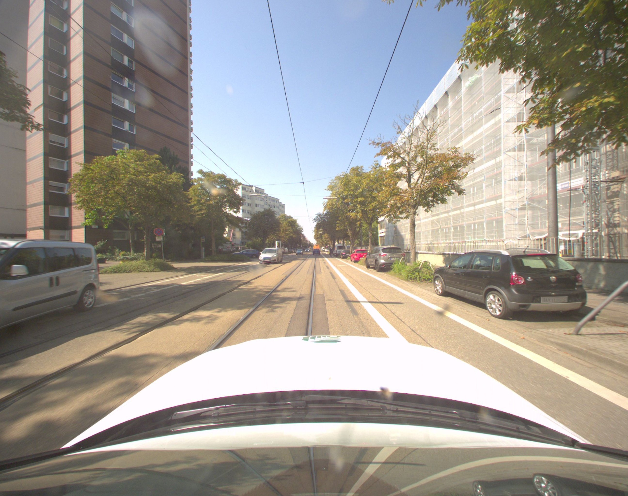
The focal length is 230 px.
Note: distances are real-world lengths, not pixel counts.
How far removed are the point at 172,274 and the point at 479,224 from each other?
2685 centimetres

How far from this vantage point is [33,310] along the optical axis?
4374 millimetres

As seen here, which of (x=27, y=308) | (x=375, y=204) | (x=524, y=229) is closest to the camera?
(x=27, y=308)

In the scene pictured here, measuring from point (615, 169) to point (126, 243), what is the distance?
42917 millimetres

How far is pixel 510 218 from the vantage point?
1584 cm

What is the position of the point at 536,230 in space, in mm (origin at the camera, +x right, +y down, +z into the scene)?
(13164, -945, 14203)

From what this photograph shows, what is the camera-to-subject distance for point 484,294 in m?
5.63

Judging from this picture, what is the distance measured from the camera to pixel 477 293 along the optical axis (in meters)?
5.92

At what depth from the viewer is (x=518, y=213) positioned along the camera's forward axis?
15.1 metres

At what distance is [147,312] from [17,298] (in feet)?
6.76

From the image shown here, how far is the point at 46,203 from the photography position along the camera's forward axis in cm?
2682

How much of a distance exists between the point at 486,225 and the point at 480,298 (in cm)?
2072

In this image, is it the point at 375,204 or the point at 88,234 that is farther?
the point at 88,234

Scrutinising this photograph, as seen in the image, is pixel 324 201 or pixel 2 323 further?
pixel 324 201

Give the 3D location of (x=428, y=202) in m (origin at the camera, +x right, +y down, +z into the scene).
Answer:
(6.25, -2.50, 13.39)

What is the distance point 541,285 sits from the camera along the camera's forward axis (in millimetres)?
4812

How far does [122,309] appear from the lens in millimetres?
5974

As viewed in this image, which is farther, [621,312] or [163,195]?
[163,195]

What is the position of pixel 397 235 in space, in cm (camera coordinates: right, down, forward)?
(1568, -212, 4647)

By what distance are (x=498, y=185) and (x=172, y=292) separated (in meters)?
25.5

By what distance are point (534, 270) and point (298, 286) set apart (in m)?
6.88

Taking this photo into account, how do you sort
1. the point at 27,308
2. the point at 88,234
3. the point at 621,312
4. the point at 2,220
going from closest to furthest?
1. the point at 27,308
2. the point at 621,312
3. the point at 88,234
4. the point at 2,220

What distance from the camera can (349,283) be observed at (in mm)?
9884
